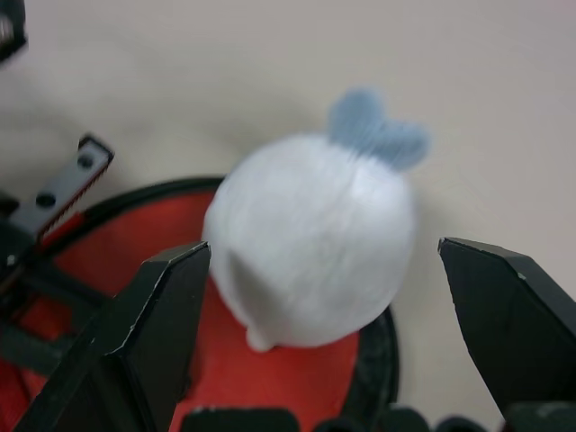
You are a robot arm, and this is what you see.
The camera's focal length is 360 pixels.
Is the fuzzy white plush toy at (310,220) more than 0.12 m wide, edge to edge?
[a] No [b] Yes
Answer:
a
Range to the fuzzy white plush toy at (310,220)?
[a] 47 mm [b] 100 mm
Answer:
b
